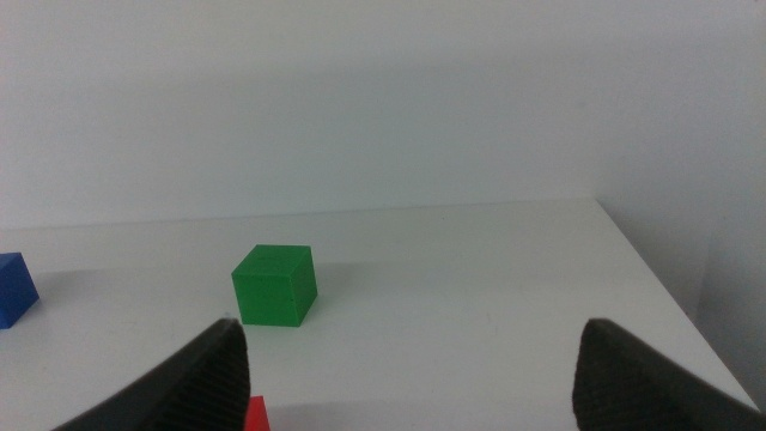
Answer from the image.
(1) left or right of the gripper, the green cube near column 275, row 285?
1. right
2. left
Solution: 2.
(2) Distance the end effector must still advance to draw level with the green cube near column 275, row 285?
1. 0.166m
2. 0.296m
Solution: 2.
